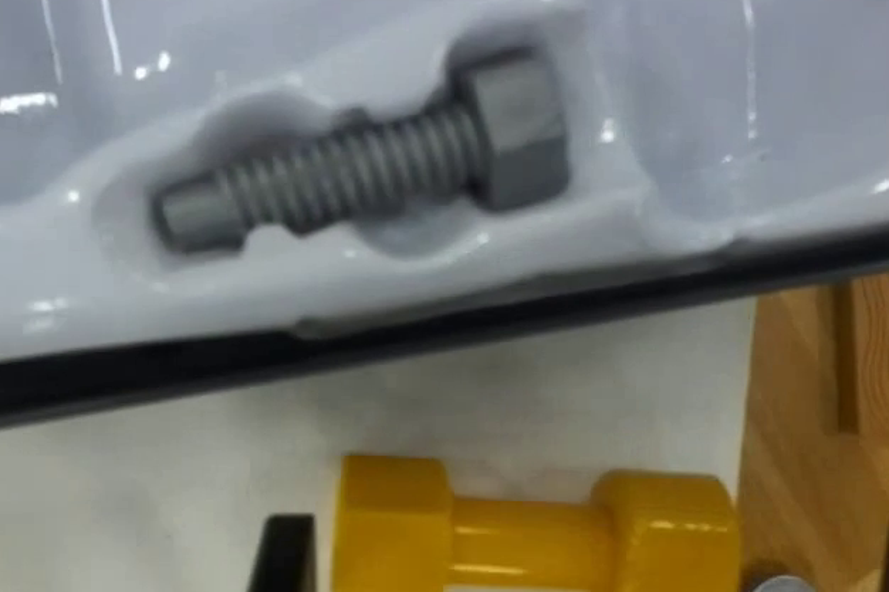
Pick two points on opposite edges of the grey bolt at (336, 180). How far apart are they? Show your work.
Actual span ≈ 5.4 cm
Opposite edges: (158, 233), (564, 113)
Apparent span = √((564 - 158)² + (233 - 113)²) = 423 px
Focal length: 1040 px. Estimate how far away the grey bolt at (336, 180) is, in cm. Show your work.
Depth = focal length × actual span / apparent span = 1040 × 5.4 / 423 = 13.3 cm
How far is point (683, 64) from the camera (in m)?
0.159
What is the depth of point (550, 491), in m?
0.198
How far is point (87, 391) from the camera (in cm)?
14.2
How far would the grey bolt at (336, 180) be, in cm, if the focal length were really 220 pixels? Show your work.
Depth = focal length × actual span / apparent span = 220 × 5.4 / 423 = 2.8 cm
